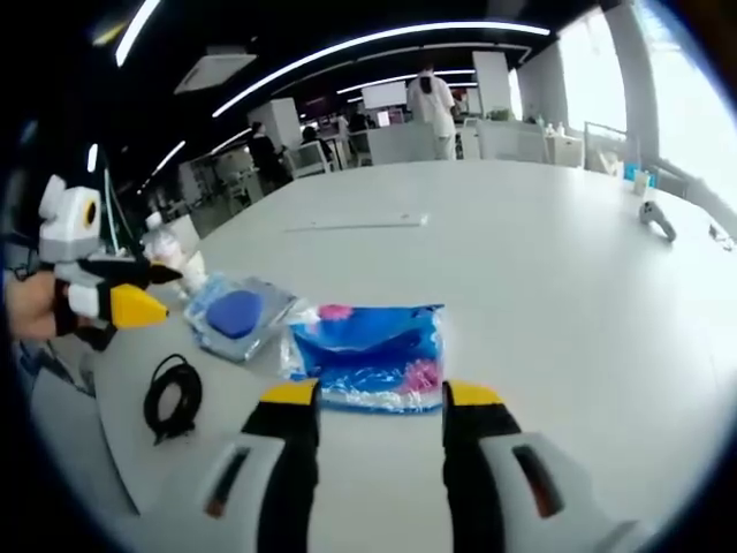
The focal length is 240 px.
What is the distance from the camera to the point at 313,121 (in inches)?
115.99

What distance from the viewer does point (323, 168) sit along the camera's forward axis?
103.54 inches

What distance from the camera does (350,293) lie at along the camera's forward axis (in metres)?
0.284

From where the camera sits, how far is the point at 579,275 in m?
0.221

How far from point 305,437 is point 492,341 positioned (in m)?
0.176

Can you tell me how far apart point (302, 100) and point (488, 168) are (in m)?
5.605

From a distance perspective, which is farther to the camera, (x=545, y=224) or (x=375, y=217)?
(x=375, y=217)

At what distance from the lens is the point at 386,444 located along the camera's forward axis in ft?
0.454

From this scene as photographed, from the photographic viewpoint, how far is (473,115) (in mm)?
4084

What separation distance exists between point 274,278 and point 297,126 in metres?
5.833

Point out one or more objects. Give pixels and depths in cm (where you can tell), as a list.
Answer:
- blue-pad bag (235, 315): 27.2 cm
- cable (172, 398)
- person (435, 98): 182.7 cm
- snack pack (369, 350): 18.3 cm

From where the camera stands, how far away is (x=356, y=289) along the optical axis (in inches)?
11.30

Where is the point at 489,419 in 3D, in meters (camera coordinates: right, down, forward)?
(0.037, 0.047, 0.063)

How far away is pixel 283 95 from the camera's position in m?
4.052

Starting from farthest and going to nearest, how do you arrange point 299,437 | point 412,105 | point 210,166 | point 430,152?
point 210,166 → point 412,105 → point 430,152 → point 299,437

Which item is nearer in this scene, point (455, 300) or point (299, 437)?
point (299, 437)

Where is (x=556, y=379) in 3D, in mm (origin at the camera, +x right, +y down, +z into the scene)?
(143, 82, 140)

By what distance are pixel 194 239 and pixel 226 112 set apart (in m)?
4.589
